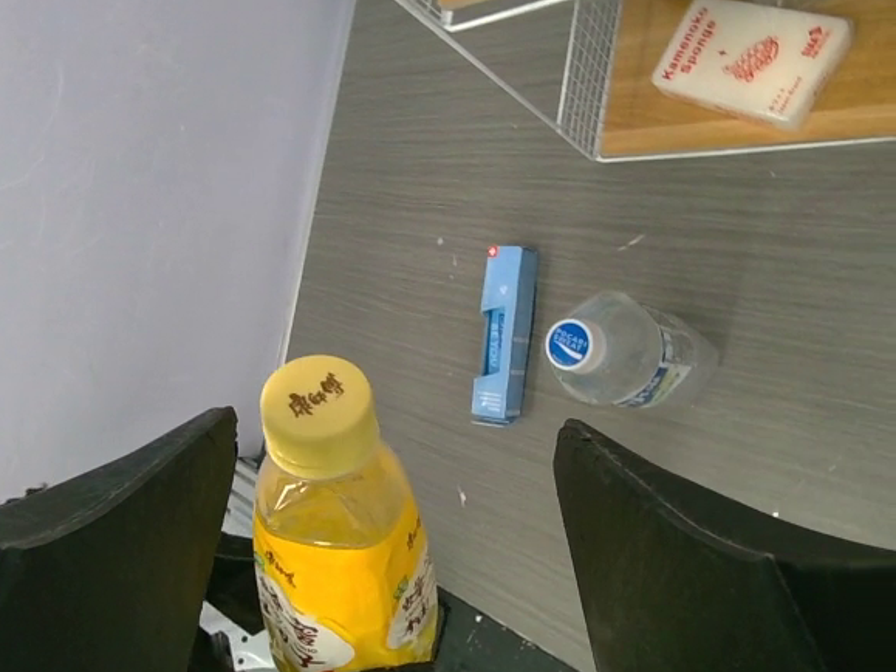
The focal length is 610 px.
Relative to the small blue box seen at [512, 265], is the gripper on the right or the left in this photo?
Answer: Left.
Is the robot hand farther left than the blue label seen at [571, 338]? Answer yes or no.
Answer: Yes.
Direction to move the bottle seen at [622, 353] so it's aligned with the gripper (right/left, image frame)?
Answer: Left.
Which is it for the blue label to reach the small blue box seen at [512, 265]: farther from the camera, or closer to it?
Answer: Farther.
